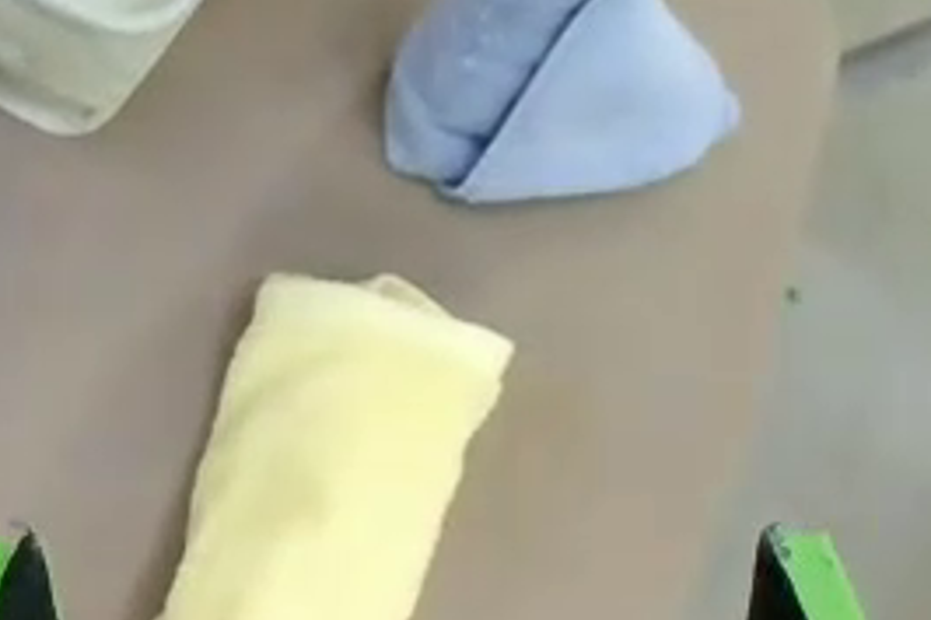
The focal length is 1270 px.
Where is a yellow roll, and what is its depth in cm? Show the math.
Location: (358, 394)
Opposite edges: (189, 527), (410, 607)
Span in the image = √((410 − 189)² + (607 − 527)²) = 235 px
True span ≈ 9.2 cm
Depth = focal length × true span / span in the image = 1270 × 9.2 / 235 = 49.7 cm
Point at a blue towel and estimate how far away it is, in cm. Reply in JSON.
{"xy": [551, 78], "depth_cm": 50.5}
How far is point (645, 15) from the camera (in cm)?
49.8
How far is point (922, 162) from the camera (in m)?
2.065
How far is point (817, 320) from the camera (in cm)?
189.1
